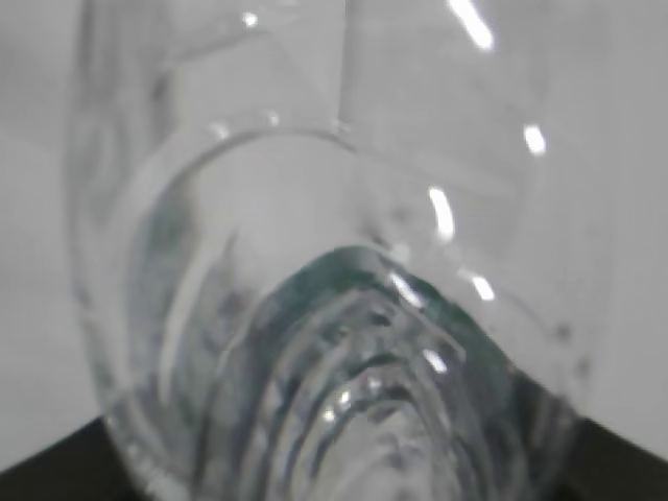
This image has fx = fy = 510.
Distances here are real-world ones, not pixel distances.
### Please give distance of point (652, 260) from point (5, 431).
Around 0.393 m.

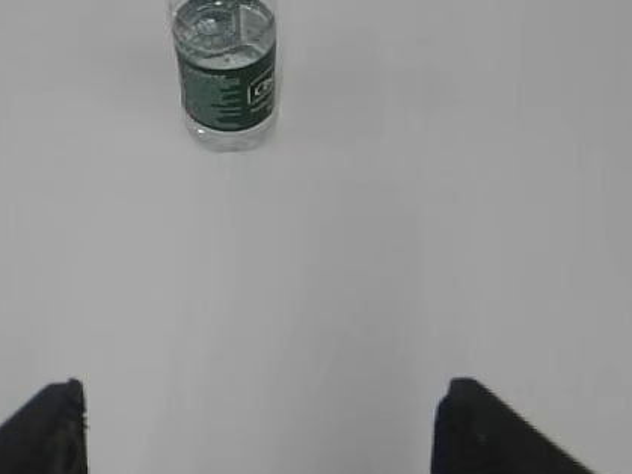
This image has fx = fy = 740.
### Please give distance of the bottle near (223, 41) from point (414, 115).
Around 0.152 m.

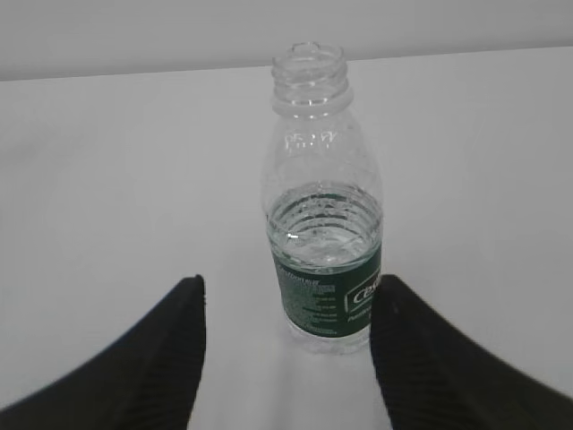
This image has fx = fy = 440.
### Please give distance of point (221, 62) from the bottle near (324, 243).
Around 0.444 m.

